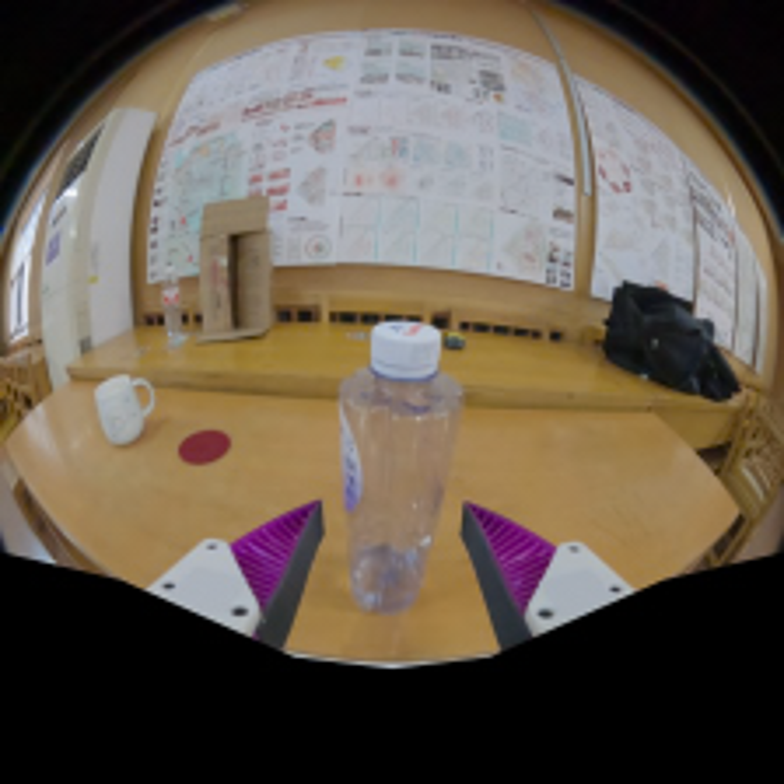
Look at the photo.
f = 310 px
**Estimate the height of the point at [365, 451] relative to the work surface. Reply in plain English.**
Its height is 18 centimetres.

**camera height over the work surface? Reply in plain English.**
It's 26 centimetres up.

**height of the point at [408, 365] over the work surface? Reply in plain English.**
It's 22 centimetres up.

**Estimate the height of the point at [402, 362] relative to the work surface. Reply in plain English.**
Its height is 22 centimetres.

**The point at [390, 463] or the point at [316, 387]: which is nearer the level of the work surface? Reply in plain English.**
It's the point at [316, 387].

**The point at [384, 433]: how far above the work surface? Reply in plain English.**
It's 19 centimetres up.

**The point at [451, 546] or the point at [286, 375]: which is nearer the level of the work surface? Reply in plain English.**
It's the point at [451, 546].

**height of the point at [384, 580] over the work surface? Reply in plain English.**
It's 7 centimetres up.

